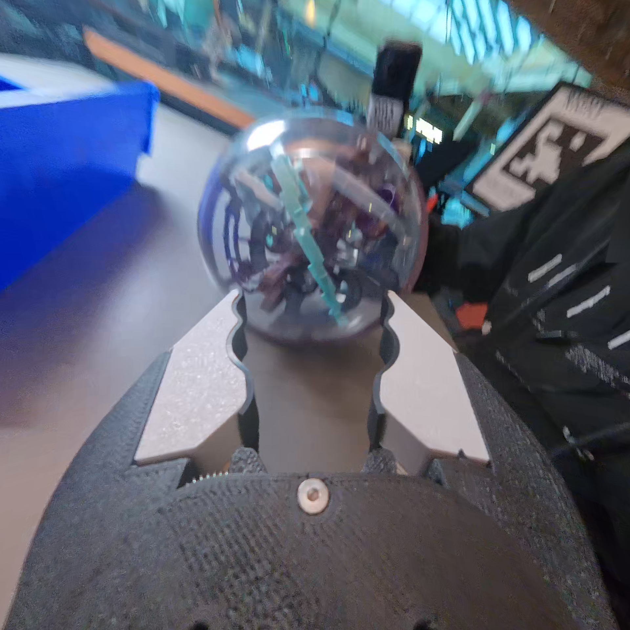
depth of pixel (317, 56):
4.945 m
nearest pick (pixel (65, 80), pixel (170, 415)):
Pixel (170, 415)
spatial distance pixel (65, 80) to pixel (357, 30):
6.396 m
pixel (365, 34) depth estimate:
4.737 m
lens-to-pixel (357, 30) distance:
4.700 m
pixel (575, 604) z-depth:
0.041 m
